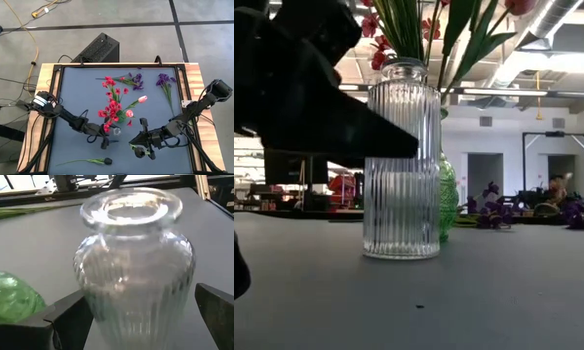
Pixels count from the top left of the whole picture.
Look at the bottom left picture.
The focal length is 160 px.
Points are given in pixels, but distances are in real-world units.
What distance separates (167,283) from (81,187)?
49.0cm

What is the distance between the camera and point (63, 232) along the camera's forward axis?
0.325 metres

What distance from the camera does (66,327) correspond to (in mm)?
70

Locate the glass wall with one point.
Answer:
(89, 296)

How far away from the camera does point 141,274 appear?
6.6 centimetres

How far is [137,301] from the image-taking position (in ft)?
0.227

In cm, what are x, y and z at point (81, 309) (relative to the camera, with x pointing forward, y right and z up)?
(8.3, -1.8, -2.4)

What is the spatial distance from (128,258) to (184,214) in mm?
314

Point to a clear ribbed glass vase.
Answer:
(133, 267)

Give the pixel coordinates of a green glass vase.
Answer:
[3,296]

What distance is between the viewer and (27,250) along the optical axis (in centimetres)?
28.9

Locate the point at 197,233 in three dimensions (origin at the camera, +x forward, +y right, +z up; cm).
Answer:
(26.9, 14.3, 5.3)

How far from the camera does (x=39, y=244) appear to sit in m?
0.301

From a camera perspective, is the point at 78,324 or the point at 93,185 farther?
the point at 93,185

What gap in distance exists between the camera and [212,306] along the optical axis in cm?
8.2

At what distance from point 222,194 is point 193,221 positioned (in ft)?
0.978

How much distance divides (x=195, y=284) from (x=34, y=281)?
212 mm

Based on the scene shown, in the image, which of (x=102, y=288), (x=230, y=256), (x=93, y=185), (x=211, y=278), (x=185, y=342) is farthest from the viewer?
(x=93, y=185)

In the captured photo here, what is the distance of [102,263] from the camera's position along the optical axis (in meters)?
0.071

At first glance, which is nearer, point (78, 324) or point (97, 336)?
point (78, 324)
